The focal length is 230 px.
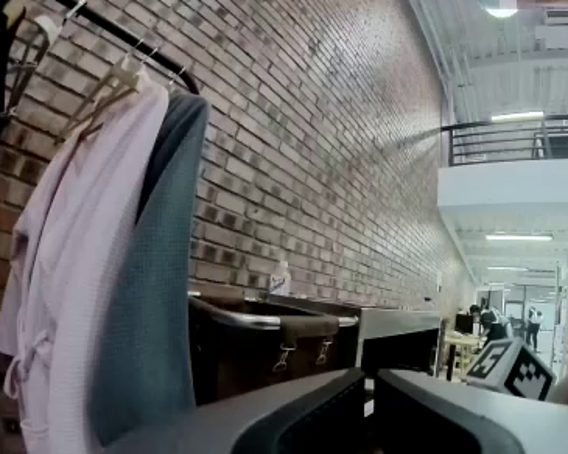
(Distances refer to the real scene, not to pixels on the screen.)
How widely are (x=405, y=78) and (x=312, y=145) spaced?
6.091 ft

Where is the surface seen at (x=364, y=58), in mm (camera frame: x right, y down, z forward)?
(497, -1264, 1502)

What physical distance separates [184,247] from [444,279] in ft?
12.373

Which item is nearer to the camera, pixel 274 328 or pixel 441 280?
pixel 274 328

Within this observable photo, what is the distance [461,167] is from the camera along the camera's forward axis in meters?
2.536

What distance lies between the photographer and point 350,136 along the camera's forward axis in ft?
4.386

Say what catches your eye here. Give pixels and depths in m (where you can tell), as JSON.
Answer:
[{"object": "pink garment", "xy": [72, 269]}, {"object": "brick wall", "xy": [305, 97], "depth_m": 1.095}, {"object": "grey garment", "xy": [150, 283], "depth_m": 0.259}]

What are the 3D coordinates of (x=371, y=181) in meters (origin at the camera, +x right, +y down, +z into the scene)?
(0.558, -0.318, 1.482)

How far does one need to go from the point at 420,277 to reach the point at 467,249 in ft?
8.058

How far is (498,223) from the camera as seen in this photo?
2.574 m

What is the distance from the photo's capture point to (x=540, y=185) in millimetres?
1690

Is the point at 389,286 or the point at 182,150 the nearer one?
the point at 182,150

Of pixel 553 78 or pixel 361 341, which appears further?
pixel 553 78

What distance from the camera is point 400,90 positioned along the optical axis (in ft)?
6.361

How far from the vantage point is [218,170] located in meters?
0.814

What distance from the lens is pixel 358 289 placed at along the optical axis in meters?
1.325

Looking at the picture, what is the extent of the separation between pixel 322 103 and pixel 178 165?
3.589ft

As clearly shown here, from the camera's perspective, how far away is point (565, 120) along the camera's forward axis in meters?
1.644
